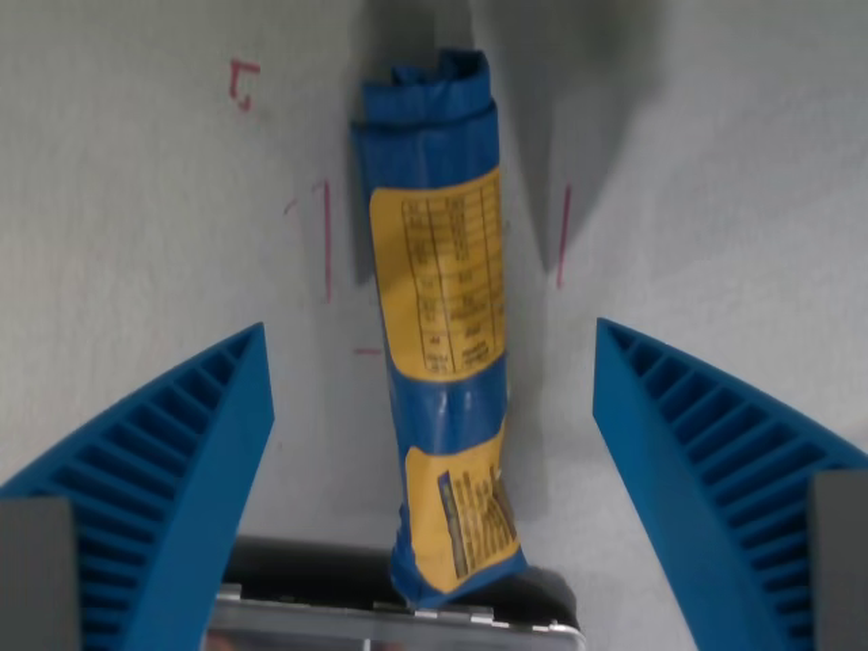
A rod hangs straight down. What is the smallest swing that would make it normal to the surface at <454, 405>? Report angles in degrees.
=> 4°
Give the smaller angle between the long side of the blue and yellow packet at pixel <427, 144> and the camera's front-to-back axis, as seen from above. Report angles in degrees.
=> 2°
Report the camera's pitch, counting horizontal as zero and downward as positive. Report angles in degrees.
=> 66°
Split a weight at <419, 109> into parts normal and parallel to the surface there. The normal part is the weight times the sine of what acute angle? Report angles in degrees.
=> 63°
